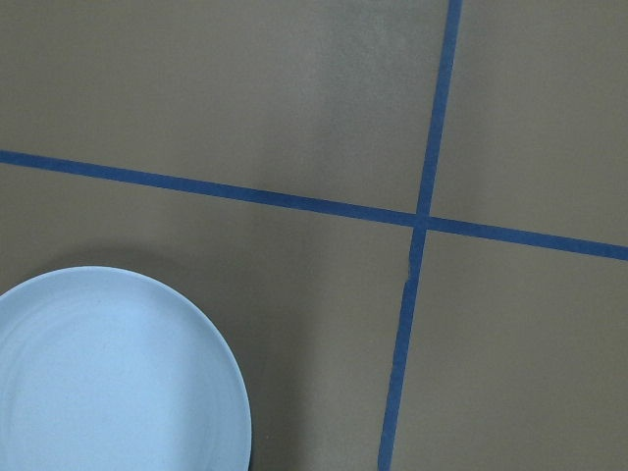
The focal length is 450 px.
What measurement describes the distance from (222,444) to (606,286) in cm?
30.1

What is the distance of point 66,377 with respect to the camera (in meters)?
0.333

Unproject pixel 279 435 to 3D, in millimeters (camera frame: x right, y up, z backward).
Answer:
(-27, -148, -335)

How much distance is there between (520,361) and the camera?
0.331 metres

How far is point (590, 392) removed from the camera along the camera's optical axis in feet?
1.077

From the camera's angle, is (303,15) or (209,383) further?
(303,15)

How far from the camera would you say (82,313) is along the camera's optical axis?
1.091ft

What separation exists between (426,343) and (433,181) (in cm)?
12.1

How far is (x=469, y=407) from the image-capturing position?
1.083 ft

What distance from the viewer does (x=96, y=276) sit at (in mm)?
318

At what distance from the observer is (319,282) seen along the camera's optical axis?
338 mm

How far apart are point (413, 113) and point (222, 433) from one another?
27.2 cm

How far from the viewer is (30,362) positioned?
33.1 cm

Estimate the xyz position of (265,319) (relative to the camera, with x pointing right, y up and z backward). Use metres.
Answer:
(-0.037, -0.064, -0.339)

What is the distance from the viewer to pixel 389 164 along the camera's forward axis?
340mm

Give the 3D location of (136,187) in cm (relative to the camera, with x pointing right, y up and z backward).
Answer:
(-13.6, 3.5, -34.6)

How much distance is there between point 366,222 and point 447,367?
0.122m

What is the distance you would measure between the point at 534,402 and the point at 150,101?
0.364 m

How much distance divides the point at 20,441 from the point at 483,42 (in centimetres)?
45.2
